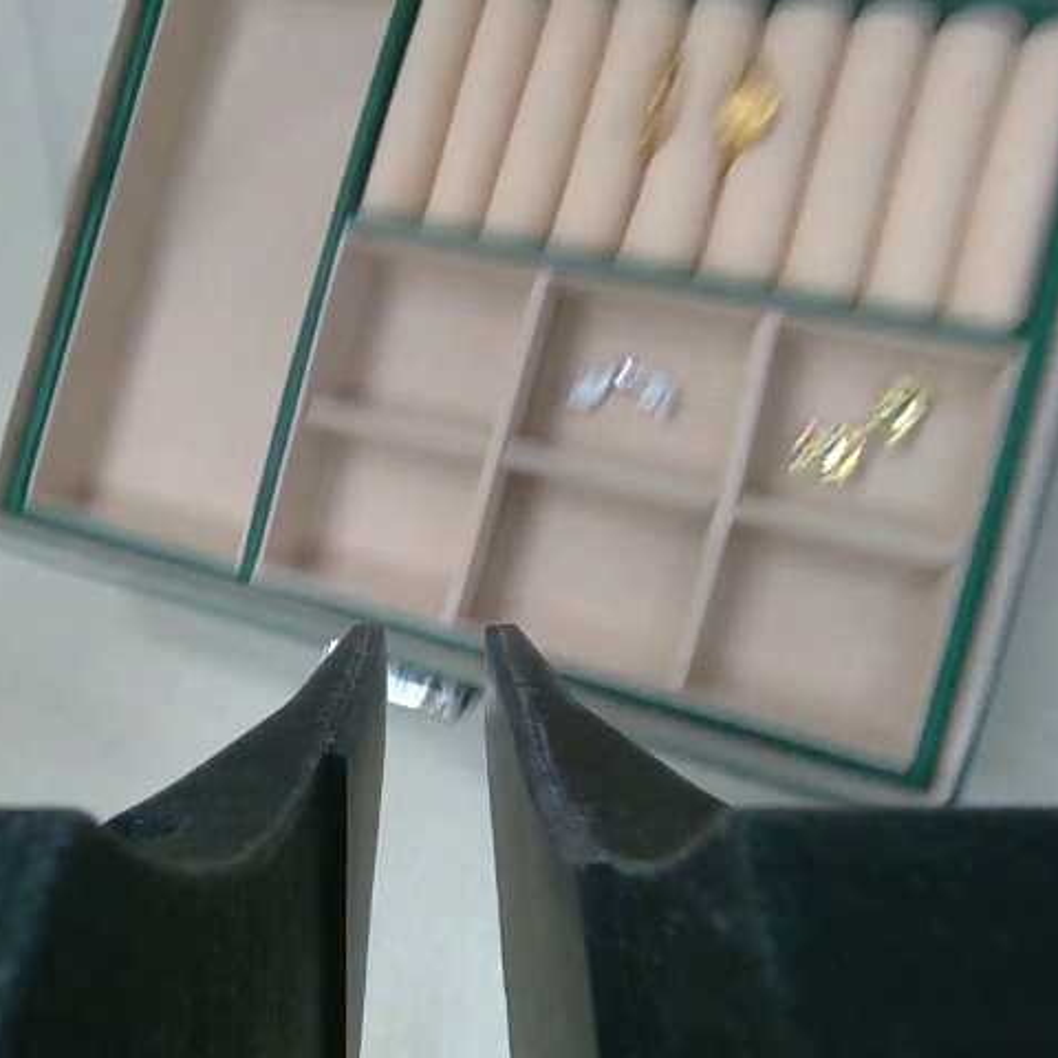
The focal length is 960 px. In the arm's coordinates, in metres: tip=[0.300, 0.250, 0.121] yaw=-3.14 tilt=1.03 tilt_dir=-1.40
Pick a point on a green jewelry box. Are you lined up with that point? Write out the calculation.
Green jewelry box: at (311, 452)
Going straight down, the gripper lands at: (552, 647)
Error right in the image ~ -0.047 m
Error up in the image ~ 0.044 m
Image right, in the arm's axes = (cos(yaw), sin(yaw)) = (cos(-3.14), sin(-3.14)) = (-1.000, -0.002)
Image up, in the arm's axes = (-sin(yaw), cos(yaw)) = (0.002, -1.000)
Move = error right * image right + error up * image up = -0.047 * (-1.000, -0.002) + 0.044 * (0.002, -1.000) = (0.047, -0.044) m
New position = tip + move = (0.300, 0.250) + (0.047, -0.044) = (0.347, 0.206) m
Distance to move = sqrt(0.047**2 + (-0.044)**2) = 0.064 m
Lined up (within 0.02 m)? 0.064 >= 0.02, so no
